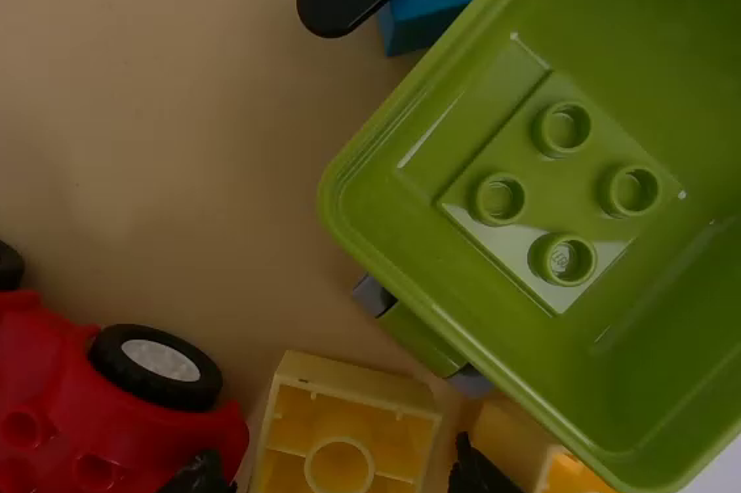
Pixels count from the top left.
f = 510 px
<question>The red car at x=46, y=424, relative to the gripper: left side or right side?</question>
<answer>Left.</answer>
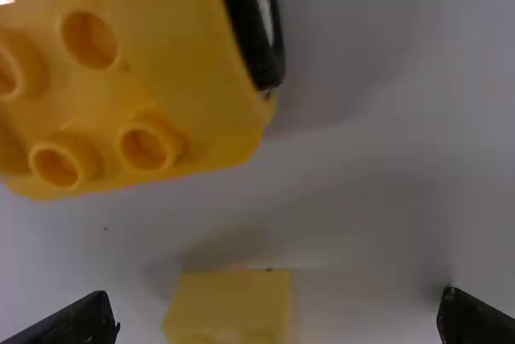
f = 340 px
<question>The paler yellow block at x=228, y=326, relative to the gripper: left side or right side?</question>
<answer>Left.</answer>
